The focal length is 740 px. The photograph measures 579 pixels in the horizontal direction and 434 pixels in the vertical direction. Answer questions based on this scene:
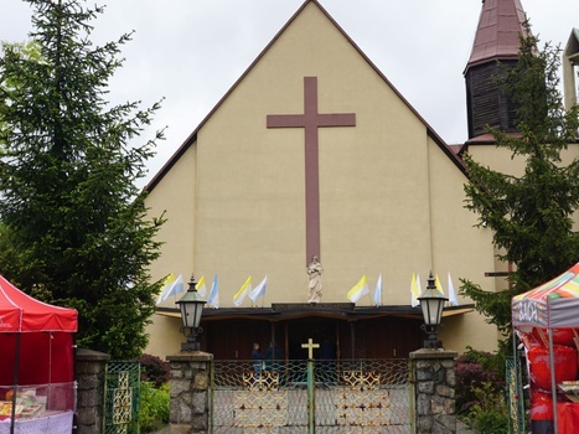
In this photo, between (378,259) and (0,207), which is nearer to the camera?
(0,207)

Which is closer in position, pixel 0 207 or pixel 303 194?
pixel 0 207

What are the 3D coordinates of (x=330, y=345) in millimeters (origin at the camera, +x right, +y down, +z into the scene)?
(1470, 4598, 26562)

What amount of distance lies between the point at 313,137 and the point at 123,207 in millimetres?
15473

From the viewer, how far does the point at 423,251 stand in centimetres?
2729

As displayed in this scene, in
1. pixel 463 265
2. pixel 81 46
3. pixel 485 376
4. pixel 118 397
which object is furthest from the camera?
pixel 463 265

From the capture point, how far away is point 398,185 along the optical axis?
27.8 m

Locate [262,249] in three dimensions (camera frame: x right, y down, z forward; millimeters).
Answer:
(-1013, 1226, 27688)

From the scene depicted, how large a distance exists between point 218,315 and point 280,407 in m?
14.9

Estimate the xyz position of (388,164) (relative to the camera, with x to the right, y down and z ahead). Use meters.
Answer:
(3.76, -2.00, 28.02)

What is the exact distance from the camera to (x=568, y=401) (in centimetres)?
1031

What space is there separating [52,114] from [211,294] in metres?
14.3

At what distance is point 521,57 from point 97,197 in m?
8.30

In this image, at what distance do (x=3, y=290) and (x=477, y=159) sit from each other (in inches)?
930

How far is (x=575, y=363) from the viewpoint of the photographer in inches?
431

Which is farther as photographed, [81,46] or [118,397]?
[81,46]

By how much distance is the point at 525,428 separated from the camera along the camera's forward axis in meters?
11.2

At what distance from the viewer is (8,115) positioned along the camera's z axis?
13506 mm

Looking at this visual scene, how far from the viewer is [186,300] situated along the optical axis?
453 inches

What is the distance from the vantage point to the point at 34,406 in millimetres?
10499

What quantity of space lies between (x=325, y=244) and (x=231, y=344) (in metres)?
5.02

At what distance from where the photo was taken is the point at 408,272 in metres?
27.2

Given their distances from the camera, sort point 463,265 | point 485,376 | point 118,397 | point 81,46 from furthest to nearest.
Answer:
point 463,265 > point 485,376 > point 81,46 > point 118,397
